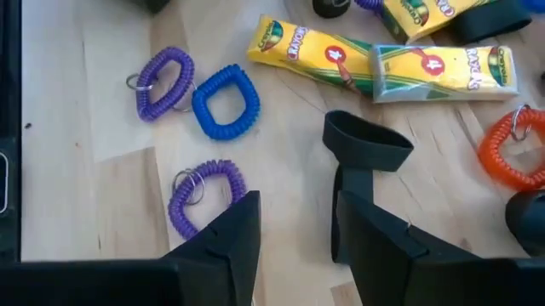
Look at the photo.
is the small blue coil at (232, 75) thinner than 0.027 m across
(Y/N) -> N
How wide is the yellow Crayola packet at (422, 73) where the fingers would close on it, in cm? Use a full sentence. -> Side to side, the width of the yellow Crayola packet at (422, 73) is about 3.3 cm.
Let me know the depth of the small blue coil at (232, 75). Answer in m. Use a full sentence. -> The small blue coil at (232, 75) sits 0.199 m from the camera.
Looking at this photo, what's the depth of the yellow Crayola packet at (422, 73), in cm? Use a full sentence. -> The yellow Crayola packet at (422, 73) has a depth from the camera of 17.2 cm.
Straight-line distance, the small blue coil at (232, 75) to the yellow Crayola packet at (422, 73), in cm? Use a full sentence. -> As the crow flies, the small blue coil at (232, 75) to the yellow Crayola packet at (422, 73) is 12.7 cm.
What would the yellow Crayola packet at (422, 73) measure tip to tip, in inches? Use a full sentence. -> Physically, the yellow Crayola packet at (422, 73) is about 3.6 in in length.
